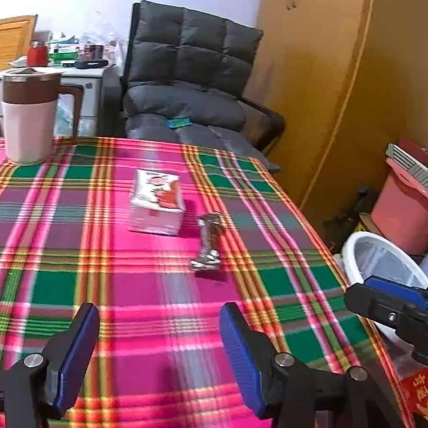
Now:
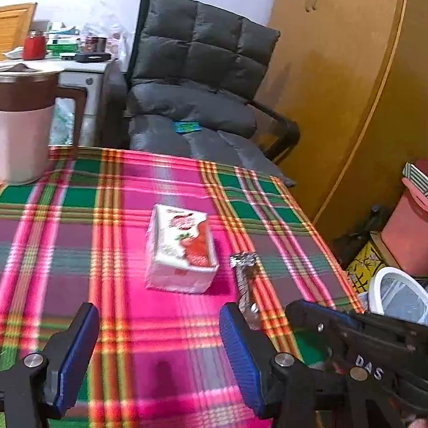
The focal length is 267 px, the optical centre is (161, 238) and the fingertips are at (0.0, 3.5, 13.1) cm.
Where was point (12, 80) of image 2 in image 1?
[23, 80]
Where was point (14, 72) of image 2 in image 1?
[24, 74]
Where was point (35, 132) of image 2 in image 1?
[42, 124]
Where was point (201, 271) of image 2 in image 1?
[169, 212]
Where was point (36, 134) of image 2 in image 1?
[43, 125]
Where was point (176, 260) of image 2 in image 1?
[150, 203]
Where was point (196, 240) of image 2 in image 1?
[167, 192]
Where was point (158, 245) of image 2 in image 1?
[136, 194]
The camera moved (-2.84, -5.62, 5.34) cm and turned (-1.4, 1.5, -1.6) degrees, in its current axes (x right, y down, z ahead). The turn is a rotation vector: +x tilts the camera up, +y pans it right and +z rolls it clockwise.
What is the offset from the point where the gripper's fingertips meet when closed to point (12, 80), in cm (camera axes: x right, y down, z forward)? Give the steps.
Match in image 1: (23, 80)
Lens distortion: too large to triangulate
Depth by eye ≈ 20.0 cm
Right of the camera ≈ -14.8 cm
Down from the camera ≈ -15.7 cm
Offset = (right, down, depth) − fingertips = (-14.8, -15.7, 20.0) − (0.0, 3.5, 13.1) = (-14.8, -19.2, 6.9) cm
Is that point where the fingertips would close? no
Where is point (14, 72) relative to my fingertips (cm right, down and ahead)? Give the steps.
Match in image 1: (24, 74)
Lens distortion: too large to triangulate
Depth by eye ≈ 20.5 cm
Right of the camera ≈ -15.2 cm
Down from the camera ≈ -17.2 cm
Offset = (right, down, depth) − fingertips = (-15.2, -17.2, 20.5) − (0.0, 3.5, 13.1) = (-15.2, -20.7, 7.4) cm
Is that point where the fingertips would close? no
